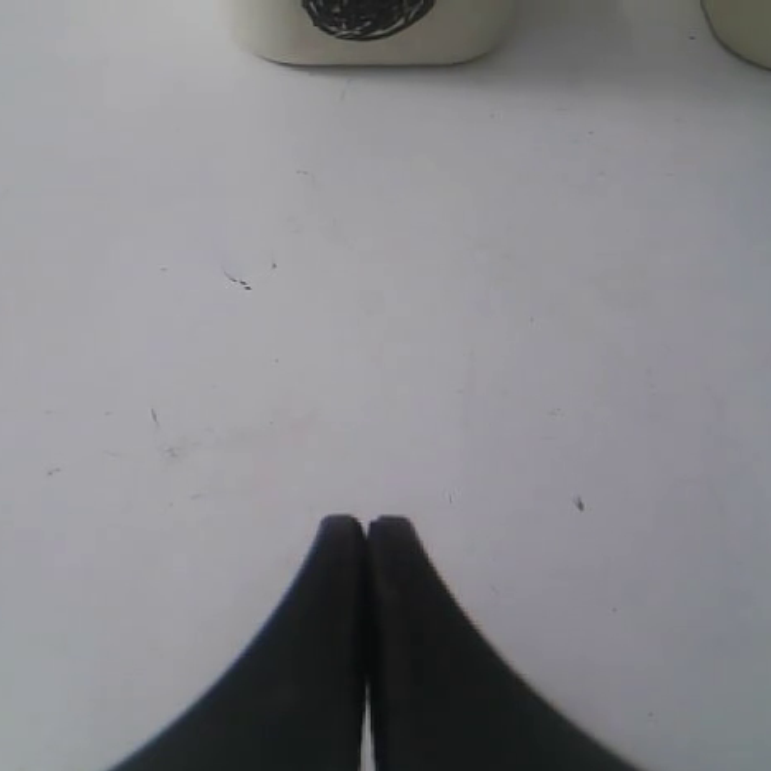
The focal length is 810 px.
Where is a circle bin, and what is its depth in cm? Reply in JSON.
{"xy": [289, 32], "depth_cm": 40.9}
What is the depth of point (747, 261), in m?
0.345
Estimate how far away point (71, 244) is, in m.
0.319
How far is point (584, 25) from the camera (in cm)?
48.5
